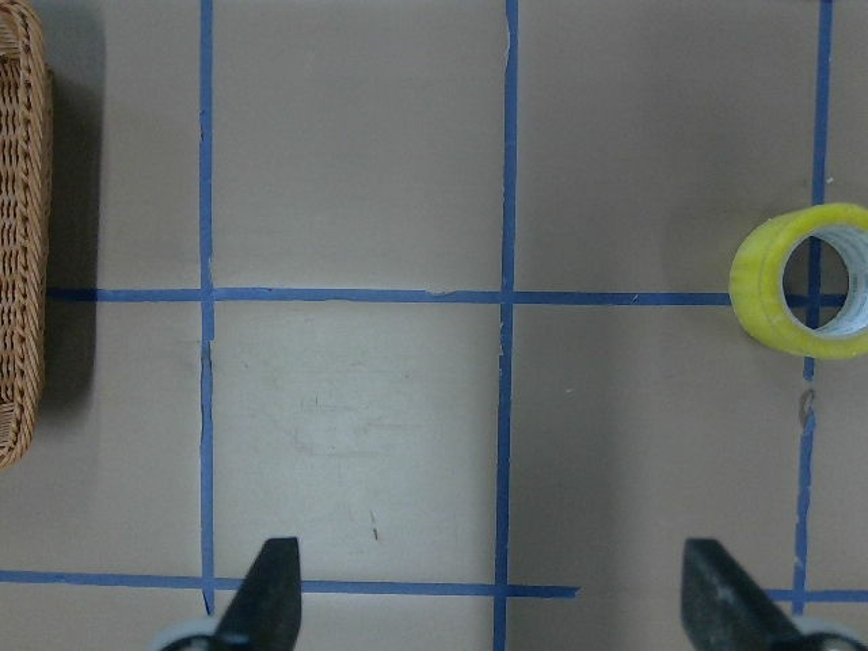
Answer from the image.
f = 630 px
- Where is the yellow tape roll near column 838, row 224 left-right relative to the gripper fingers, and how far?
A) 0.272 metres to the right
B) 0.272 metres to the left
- A)
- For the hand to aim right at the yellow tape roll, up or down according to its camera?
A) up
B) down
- A)
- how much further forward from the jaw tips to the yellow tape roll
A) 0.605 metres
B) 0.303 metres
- B)
